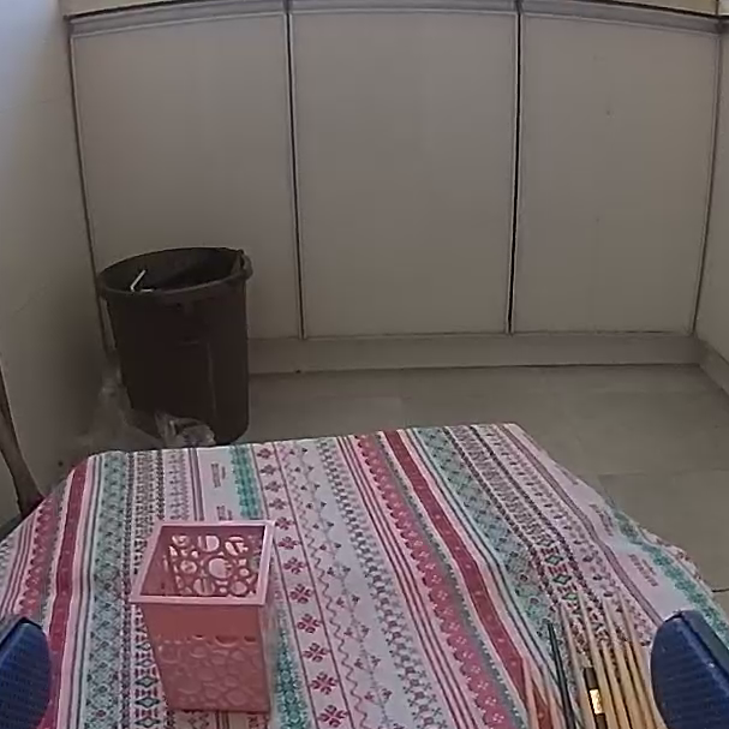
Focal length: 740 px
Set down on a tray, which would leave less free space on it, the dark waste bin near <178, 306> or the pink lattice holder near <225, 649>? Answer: the dark waste bin
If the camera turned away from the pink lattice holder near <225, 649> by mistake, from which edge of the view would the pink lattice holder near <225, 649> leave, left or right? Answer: left
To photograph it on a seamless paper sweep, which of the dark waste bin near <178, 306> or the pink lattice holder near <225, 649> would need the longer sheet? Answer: the dark waste bin
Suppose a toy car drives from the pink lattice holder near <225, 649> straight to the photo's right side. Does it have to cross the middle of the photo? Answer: yes
